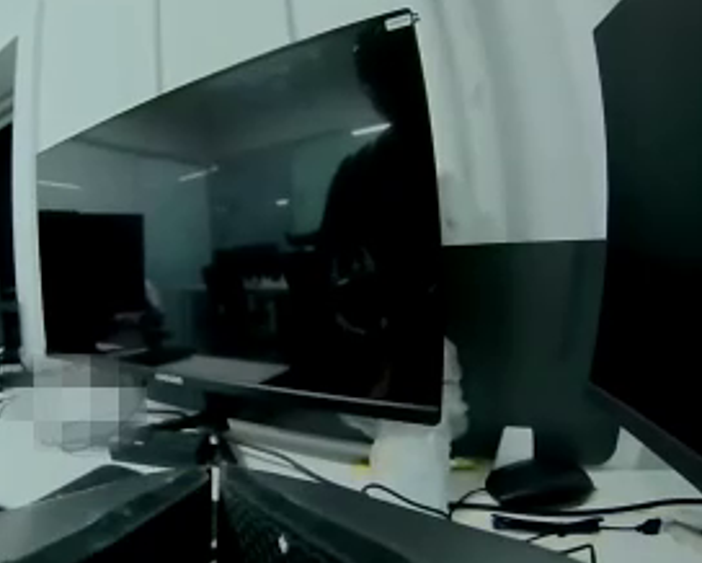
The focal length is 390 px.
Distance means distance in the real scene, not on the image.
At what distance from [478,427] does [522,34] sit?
1.684 ft

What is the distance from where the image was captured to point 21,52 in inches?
30.50

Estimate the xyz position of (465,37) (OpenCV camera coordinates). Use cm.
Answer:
(16.7, -31.2, 48.6)

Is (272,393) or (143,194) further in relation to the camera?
(143,194)

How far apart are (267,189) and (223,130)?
0.290ft

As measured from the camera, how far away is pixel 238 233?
39.0 centimetres

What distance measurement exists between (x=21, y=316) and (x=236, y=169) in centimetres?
92.0

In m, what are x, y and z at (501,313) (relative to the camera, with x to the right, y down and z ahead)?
(0.161, 0.033, 0.429)

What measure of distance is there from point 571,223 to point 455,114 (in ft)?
0.683

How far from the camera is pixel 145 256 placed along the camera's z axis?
1.422 feet

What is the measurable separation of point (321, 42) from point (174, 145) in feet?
0.664

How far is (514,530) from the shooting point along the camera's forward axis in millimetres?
336

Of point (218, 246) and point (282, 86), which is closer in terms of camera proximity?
point (282, 86)

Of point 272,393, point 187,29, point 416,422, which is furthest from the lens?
point 187,29

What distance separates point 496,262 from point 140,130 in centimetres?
44.4

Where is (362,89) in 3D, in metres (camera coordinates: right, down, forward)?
(0.017, -0.171, 0.341)

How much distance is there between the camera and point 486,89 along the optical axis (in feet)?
1.616

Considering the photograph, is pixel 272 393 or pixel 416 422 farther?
pixel 272 393

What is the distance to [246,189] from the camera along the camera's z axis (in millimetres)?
383

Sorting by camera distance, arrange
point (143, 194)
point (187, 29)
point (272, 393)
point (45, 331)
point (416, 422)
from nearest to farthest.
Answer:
point (416, 422), point (272, 393), point (143, 194), point (45, 331), point (187, 29)

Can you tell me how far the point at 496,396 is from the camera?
43.8cm

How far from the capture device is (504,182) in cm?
50.2

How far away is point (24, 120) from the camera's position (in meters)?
0.782
